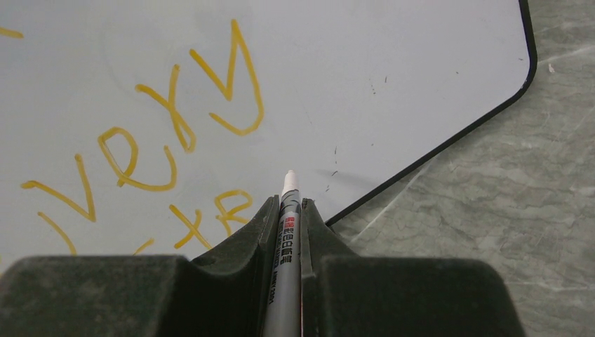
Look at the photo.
Input: How much distance separates the camera from point (95, 232)? Tell me briefly.
Output: Somewhere near 8 inches.
Input: How much distance separates the camera from point (549, 88)? Tell me briefly.
Output: Somewhere near 10 inches.
Input: How much distance separates the camera from point (252, 282)? Tell me briefly.
Output: Somewhere near 3 inches.
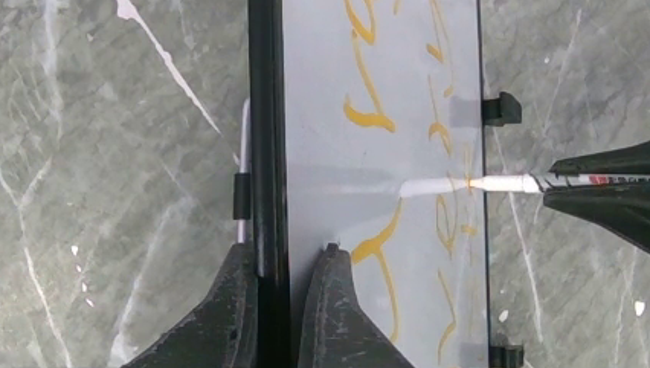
Input: How much distance separates the camera from point (575, 304)? Tell me briefly.
Output: Somewhere near 17 inches.
Input: How much distance separates the camera from point (14, 309)? Tell me briefly.
Output: Somewhere near 14 inches.
Input: How much distance separates the camera from point (463, 151)? Tell me briefly.
Output: Somewhere near 13 inches.
